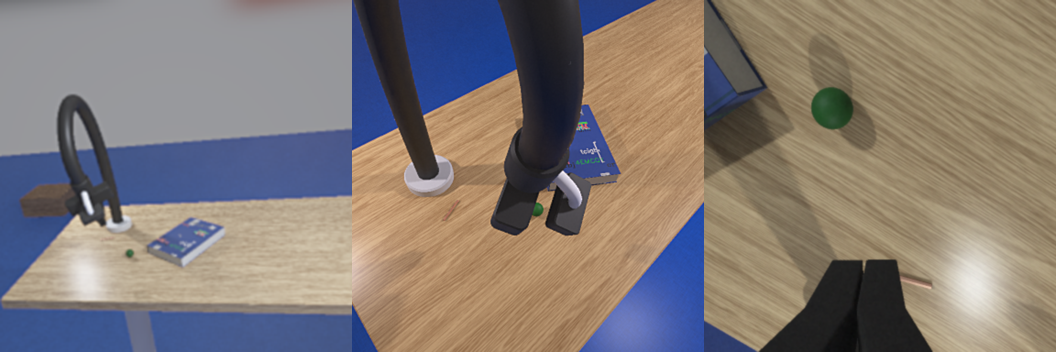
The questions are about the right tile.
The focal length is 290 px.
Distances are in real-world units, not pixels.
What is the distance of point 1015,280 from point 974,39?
17.4 cm

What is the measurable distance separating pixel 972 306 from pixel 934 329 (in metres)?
0.050

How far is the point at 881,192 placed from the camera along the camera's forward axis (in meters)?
0.213

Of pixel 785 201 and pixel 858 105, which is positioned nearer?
pixel 858 105

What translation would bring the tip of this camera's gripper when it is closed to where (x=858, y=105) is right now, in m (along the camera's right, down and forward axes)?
(-0.009, -0.080, 0.094)

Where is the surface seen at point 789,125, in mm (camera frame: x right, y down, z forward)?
(-65, -37, 209)

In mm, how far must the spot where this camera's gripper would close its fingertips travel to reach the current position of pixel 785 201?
170

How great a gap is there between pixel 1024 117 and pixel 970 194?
6.0 cm

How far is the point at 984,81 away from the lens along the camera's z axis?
158 mm

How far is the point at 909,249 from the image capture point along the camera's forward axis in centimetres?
23.1

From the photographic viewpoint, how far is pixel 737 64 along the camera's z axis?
7.37 inches

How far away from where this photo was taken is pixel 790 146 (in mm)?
218

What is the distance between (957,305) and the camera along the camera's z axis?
0.244 meters

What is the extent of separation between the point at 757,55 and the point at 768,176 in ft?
0.302

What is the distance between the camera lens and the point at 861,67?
175 mm

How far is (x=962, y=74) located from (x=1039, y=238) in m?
0.124

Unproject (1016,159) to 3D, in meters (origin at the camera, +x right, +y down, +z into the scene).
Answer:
(0.085, -0.011, 0.173)

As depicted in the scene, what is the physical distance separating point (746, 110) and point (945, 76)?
0.144 meters

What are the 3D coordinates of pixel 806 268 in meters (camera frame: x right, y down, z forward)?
(-0.070, 0.088, 0.278)

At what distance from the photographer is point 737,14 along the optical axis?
183mm

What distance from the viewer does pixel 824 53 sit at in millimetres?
178
